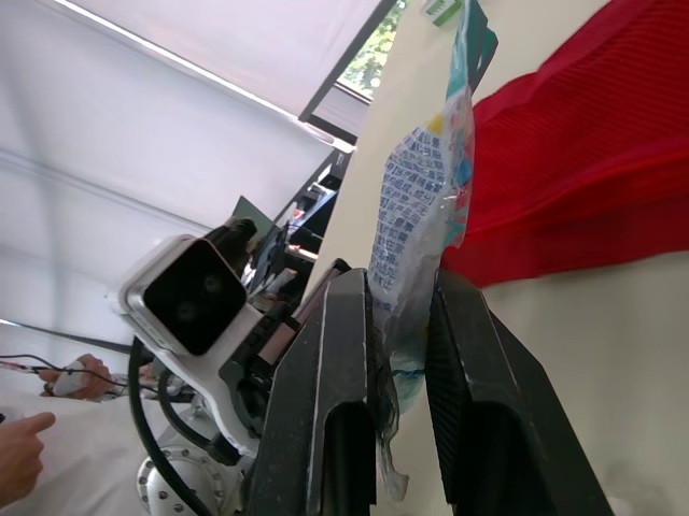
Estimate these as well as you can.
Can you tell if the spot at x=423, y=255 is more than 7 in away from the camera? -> No.
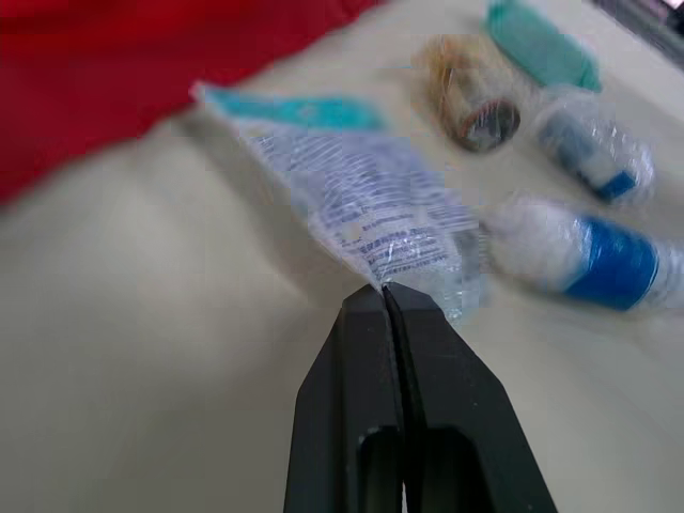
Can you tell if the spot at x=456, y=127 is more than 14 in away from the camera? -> No.
